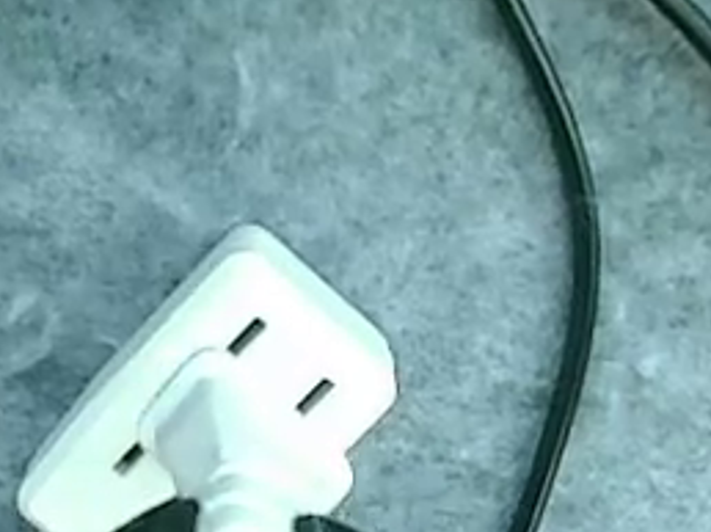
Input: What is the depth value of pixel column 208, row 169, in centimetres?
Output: About 16.9 cm.
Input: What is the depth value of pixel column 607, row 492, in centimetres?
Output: About 18.5 cm.
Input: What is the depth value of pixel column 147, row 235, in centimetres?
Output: About 17.2 cm.
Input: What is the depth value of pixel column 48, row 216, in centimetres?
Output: About 17.0 cm.
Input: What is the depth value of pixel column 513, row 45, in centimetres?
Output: About 16.6 cm.
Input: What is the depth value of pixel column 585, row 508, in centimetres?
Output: About 18.6 cm.
